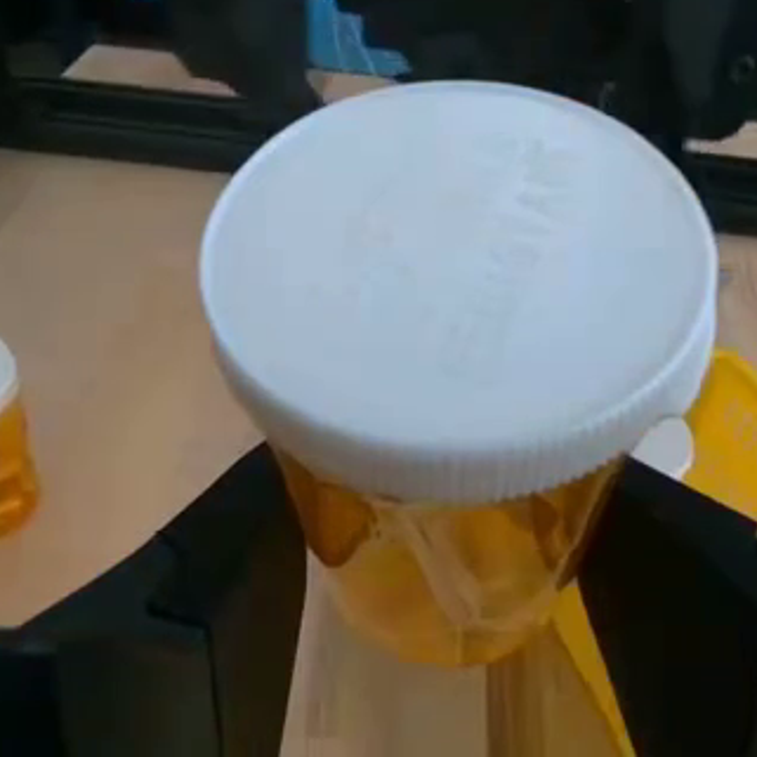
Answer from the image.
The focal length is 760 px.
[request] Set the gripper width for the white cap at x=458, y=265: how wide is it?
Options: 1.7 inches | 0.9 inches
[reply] 1.7 inches
